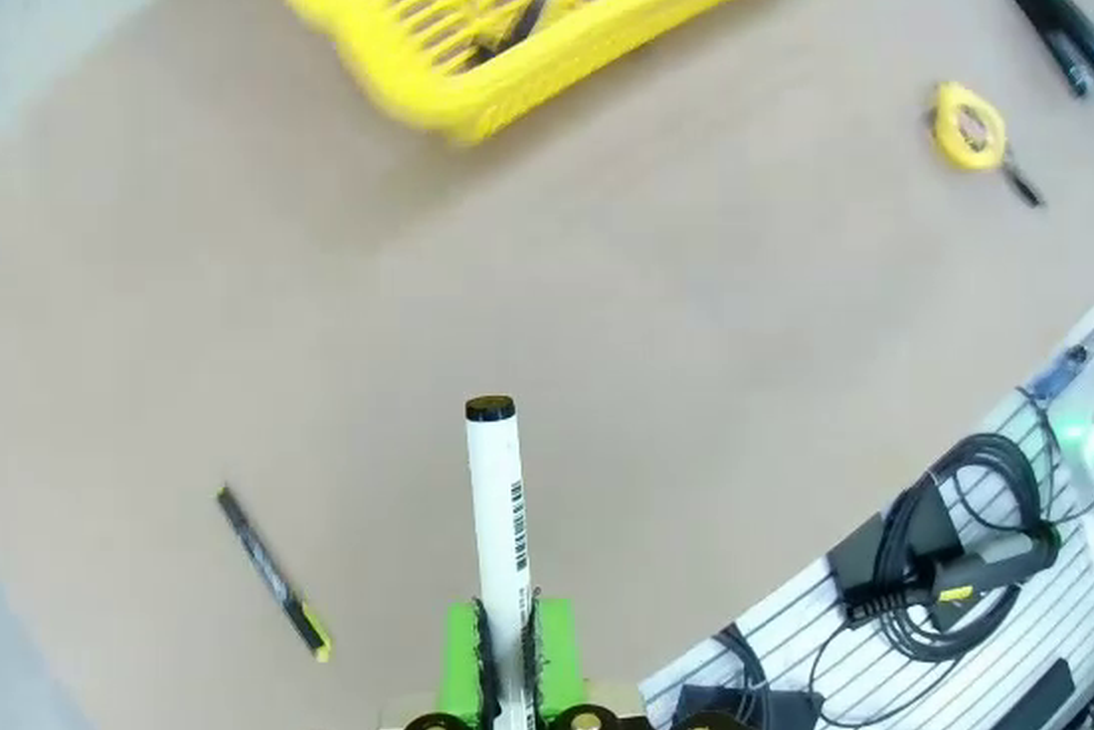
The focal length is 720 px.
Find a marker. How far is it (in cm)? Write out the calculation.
Position in the image: (293, 603)
Opposite edges: (218, 491), (329, 657)
Size in pixels = √((329 − 218)² + (657 − 491)²) = 200 px
Real size ≈ 13.5 cm
Depth = focal length × real size / size in pixels = 720 × 13.5 / 200 = 48.6 cm
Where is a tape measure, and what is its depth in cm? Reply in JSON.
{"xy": [969, 130], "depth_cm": 39.8}
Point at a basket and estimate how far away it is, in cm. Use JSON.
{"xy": [380, 30], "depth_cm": 25.0}
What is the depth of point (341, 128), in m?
0.434
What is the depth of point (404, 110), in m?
0.253
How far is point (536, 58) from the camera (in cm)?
24.6
